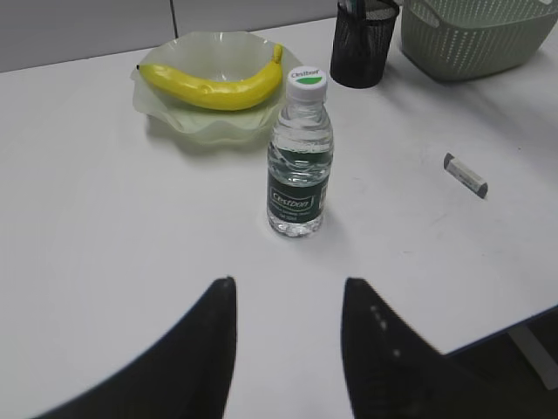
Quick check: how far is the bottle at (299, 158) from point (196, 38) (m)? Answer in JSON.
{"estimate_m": 0.321}

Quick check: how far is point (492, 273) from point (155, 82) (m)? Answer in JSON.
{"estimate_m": 0.430}

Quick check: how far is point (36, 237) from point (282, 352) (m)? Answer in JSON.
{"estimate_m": 0.265}

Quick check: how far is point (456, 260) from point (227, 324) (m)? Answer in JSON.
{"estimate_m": 0.369}

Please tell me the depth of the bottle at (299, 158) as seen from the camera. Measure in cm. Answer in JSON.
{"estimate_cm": 35.5}

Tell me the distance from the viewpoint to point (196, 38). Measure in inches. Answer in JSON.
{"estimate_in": 23.1}

